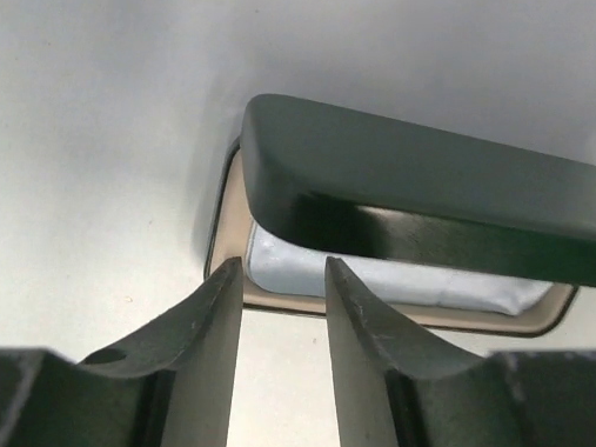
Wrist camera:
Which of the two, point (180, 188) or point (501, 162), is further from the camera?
point (180, 188)

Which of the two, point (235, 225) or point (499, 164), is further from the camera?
point (235, 225)

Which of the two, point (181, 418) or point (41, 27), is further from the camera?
point (41, 27)

